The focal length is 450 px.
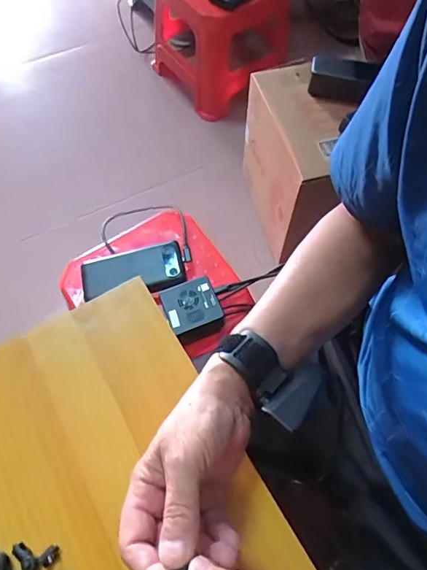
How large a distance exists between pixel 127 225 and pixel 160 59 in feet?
2.056

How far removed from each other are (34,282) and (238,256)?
18.40 inches

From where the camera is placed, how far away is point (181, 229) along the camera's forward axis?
76.0cm

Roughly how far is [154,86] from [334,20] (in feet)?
1.865

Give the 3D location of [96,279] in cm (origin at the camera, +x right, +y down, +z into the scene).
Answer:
(-17.6, -0.8, 68.2)

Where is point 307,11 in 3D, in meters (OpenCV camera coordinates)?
(0.257, -0.750, 1.193)

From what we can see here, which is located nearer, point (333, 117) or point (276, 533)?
point (276, 533)

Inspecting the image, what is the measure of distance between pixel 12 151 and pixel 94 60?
13.48 inches

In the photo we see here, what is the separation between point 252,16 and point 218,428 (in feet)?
3.165

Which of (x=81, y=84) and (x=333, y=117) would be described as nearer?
(x=333, y=117)

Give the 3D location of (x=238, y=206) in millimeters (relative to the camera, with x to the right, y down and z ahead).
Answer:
(58, -179, 1018)

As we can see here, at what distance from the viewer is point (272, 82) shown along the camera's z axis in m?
0.800

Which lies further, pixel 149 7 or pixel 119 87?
pixel 119 87

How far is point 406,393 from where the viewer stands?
0.351m

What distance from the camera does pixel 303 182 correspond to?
2.387 feet

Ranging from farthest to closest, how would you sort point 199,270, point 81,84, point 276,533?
point 81,84 > point 199,270 > point 276,533

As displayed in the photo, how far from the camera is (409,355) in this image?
0.354m

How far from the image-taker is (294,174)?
0.769m

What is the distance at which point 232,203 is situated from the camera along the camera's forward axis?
3.313ft

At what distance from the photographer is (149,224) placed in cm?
75.0

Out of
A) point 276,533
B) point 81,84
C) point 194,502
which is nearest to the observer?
point 194,502

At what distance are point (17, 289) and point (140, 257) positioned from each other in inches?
18.23

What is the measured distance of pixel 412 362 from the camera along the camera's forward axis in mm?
348
